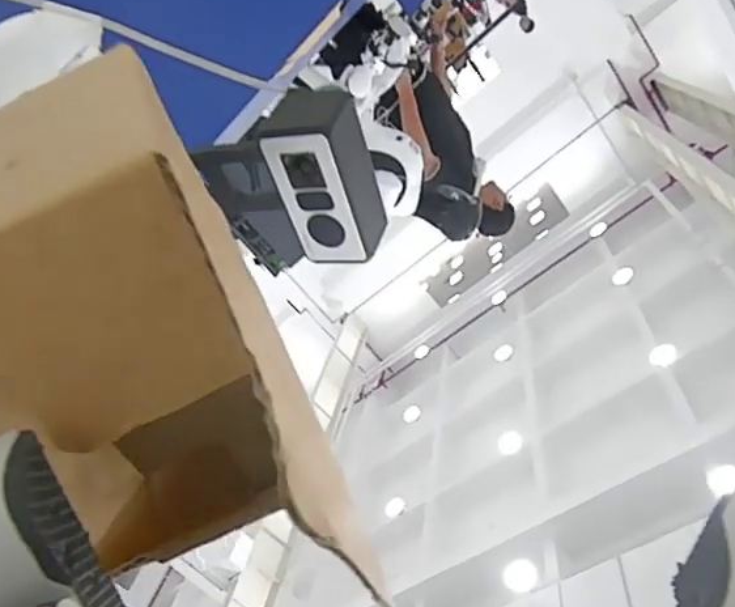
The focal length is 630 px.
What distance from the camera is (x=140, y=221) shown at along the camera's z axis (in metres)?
0.109

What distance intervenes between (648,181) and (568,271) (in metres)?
1.573

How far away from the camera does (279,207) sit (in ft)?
1.004

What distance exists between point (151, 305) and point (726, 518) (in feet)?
0.351

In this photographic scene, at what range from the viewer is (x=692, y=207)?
8139mm

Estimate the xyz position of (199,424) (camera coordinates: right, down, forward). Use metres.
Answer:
(-0.038, 0.027, 0.140)

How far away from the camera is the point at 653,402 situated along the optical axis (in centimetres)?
660.2

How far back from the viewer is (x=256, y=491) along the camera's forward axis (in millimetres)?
137

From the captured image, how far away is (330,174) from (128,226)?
0.572ft

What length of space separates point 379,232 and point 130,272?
203 millimetres

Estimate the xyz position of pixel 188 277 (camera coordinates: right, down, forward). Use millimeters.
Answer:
(-31, -4, 113)

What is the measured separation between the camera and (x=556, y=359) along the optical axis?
775.7 cm

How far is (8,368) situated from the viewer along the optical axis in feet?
0.368

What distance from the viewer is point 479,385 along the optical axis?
8103mm

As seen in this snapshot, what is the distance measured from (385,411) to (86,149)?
881.0 centimetres

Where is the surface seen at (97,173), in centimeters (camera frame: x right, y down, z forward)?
(-4.4, -2.1, 10.9)

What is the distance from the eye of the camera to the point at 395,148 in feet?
7.892
